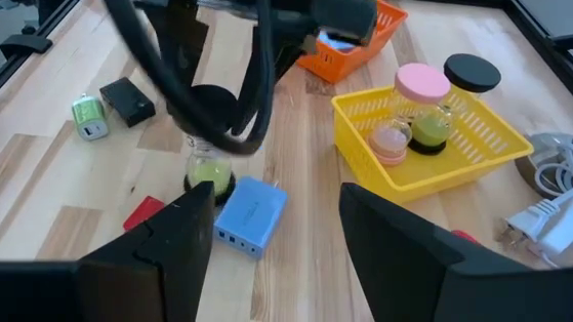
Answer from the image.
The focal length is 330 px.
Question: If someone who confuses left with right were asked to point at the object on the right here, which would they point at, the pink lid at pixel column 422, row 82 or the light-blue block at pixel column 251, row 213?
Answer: The light-blue block.

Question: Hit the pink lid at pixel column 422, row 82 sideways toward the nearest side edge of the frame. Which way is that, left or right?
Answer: Right.

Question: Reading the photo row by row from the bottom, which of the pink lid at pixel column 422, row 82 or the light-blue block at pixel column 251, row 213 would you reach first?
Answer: The light-blue block.

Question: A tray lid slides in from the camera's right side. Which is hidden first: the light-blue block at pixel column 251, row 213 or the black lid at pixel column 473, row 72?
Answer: The black lid.

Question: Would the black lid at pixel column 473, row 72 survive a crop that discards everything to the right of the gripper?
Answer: No.

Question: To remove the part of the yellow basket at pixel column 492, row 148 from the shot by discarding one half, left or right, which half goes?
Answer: Right.

